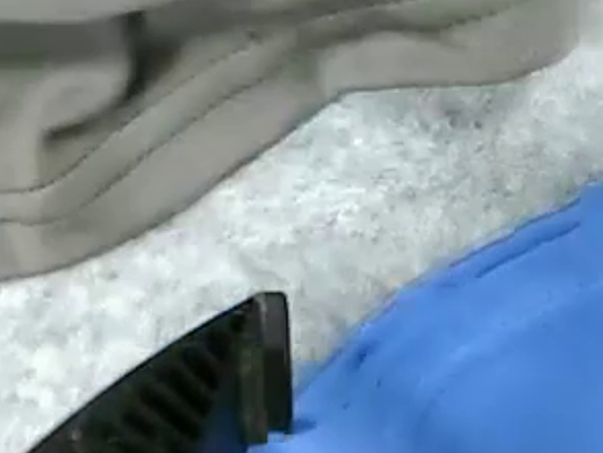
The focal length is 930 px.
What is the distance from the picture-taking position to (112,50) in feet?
0.523

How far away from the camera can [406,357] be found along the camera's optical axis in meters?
0.184

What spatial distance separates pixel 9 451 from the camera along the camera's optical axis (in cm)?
19.8

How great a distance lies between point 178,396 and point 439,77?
0.087 meters

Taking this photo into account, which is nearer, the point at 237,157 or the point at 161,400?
the point at 161,400

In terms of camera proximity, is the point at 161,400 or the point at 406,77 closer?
the point at 161,400

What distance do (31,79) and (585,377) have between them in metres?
0.117

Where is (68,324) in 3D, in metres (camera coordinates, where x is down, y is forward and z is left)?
(0.019, 0.189, 0.046)

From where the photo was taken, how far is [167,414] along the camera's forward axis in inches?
4.24

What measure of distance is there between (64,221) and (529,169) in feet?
0.290

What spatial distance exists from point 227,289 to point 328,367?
25mm

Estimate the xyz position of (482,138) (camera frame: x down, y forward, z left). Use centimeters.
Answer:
(-1.7, 17.8, -3.5)

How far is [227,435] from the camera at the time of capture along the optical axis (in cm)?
11.4

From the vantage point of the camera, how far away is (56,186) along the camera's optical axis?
0.167m

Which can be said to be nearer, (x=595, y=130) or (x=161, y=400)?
(x=161, y=400)

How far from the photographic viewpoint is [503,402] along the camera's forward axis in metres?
0.182

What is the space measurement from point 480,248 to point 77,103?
0.081 meters

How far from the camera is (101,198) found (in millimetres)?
171

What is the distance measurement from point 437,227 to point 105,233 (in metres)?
0.064

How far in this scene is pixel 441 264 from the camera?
0.609ft

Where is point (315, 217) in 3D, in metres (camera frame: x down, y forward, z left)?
(-0.002, 0.183, -0.003)
